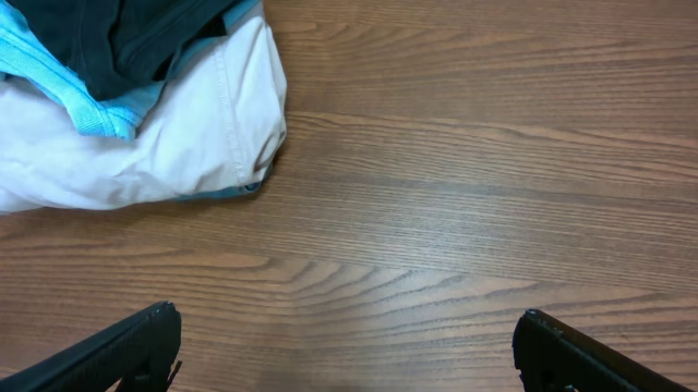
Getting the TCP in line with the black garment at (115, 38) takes 6 in left and 3 in up.
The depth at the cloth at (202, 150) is 11 in.
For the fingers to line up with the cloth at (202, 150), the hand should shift 5 in left.
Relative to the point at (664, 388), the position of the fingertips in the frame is higher.
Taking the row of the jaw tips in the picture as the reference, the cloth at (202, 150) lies above it.
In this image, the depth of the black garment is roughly 9 in.
